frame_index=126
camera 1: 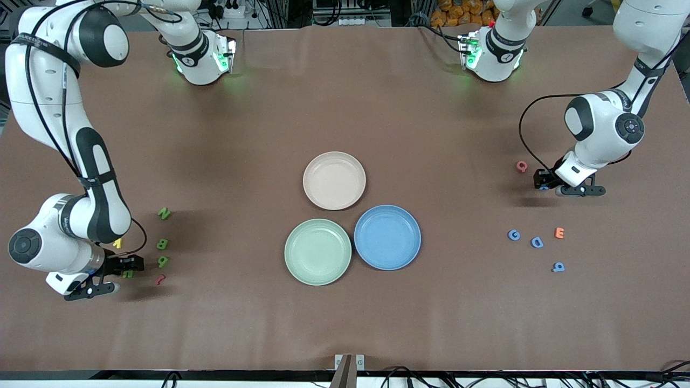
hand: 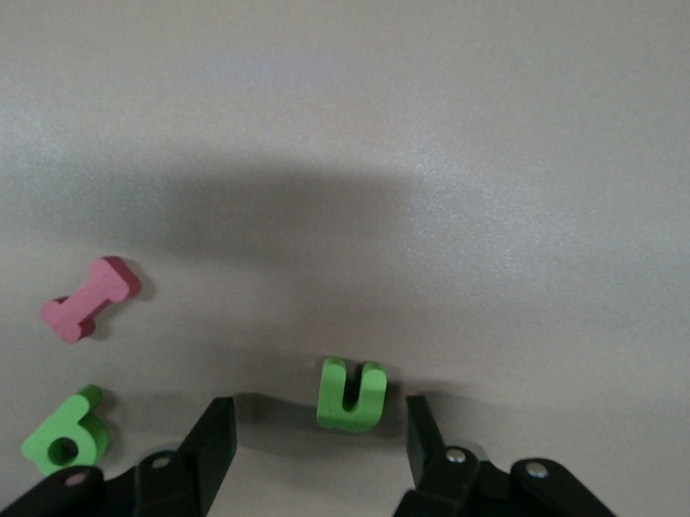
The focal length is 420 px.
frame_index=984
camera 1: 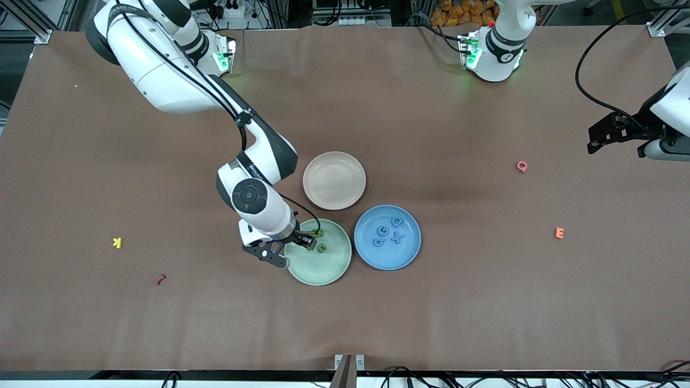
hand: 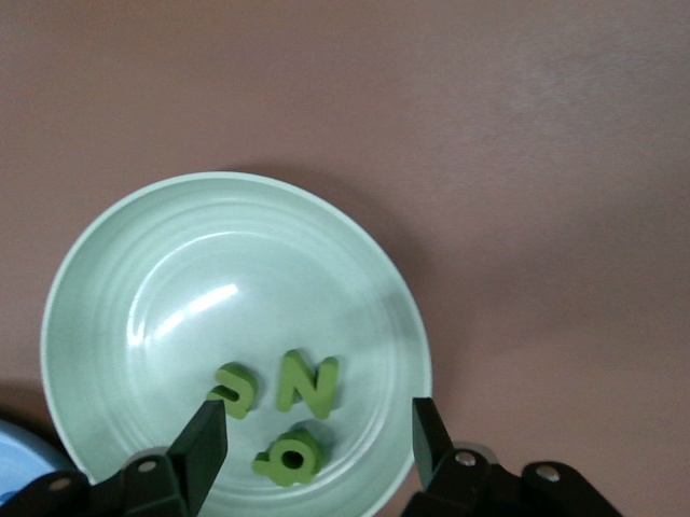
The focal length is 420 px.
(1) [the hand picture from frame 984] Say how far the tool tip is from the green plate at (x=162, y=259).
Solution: 12.1 cm
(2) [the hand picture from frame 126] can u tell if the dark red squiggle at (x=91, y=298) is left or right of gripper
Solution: left
